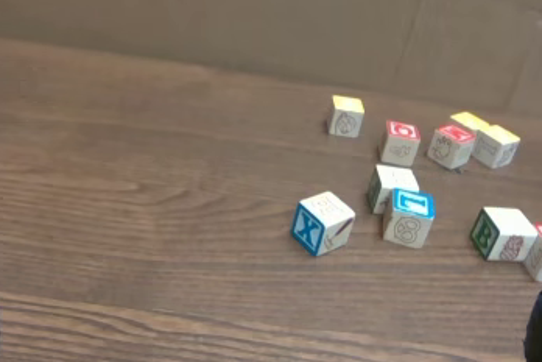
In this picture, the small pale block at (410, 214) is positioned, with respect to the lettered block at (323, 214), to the right.
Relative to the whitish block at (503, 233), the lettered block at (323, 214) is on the left in the image.
